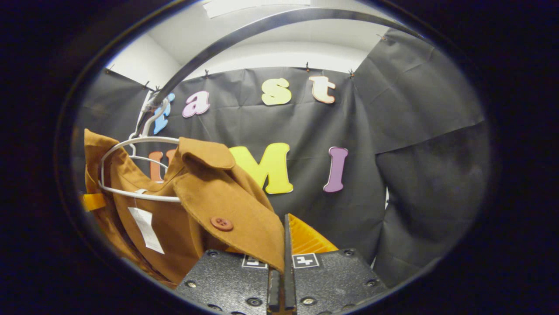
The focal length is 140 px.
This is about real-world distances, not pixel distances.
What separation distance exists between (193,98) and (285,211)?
103.7 cm

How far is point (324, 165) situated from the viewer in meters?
0.74

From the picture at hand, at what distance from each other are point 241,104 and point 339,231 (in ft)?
3.62

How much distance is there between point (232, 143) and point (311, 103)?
55.2 centimetres

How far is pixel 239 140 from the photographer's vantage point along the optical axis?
29.50 inches

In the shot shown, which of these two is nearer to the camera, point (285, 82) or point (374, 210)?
point (374, 210)

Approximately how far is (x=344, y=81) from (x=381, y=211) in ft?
3.63

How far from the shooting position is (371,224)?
663 mm

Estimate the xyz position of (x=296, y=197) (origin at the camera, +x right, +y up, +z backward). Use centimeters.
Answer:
(8.1, -21.8, -69.9)

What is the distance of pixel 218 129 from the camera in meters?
0.75

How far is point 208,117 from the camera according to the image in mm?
755

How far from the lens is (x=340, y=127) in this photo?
77.1cm

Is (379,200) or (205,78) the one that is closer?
(379,200)

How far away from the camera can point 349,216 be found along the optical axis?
715mm

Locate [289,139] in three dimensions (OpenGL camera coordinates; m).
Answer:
(0.050, 0.134, -0.763)

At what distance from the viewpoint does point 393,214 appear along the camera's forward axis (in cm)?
57.9

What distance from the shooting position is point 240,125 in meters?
0.77

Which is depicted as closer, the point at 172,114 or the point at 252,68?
the point at 172,114

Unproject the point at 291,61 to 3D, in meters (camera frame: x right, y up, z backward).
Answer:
(0.098, 0.987, -0.923)

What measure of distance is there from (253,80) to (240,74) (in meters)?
0.13

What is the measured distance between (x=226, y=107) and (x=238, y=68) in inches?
18.79
